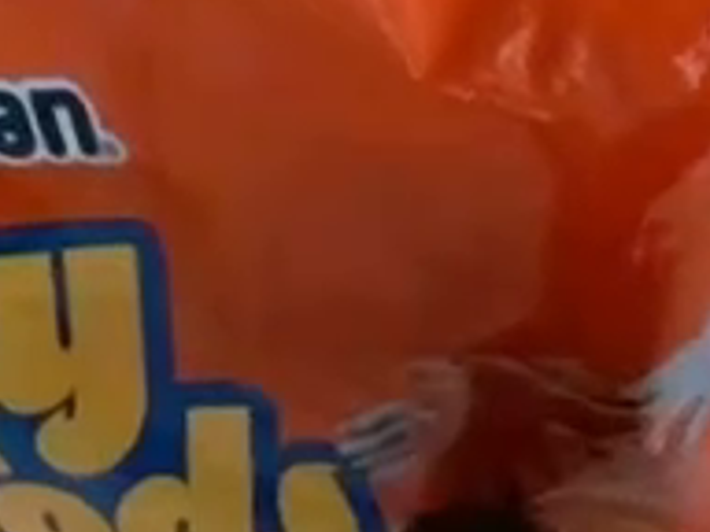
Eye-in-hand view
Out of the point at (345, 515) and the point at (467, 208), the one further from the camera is the point at (345, 515).
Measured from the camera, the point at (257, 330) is 3.8 inches away.
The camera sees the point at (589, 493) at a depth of 4.0 inches.
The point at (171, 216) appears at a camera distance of 3.5 inches.
